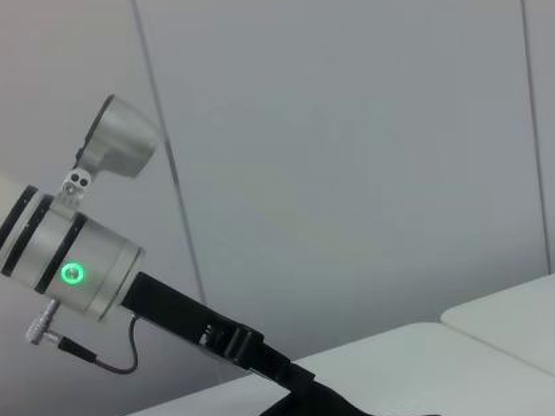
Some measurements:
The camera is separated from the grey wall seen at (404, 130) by 32.7 in.
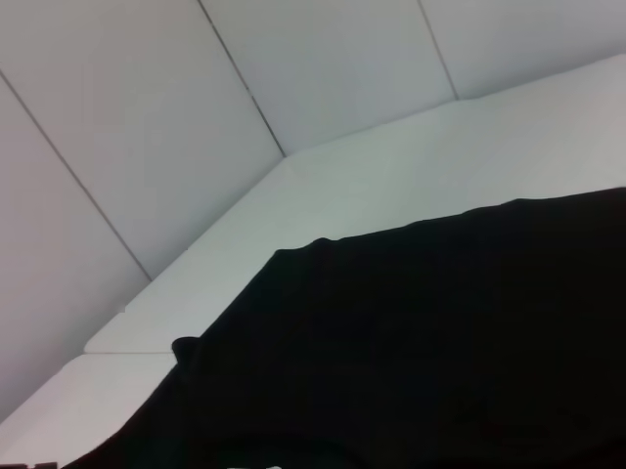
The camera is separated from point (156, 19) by 40.1 in.
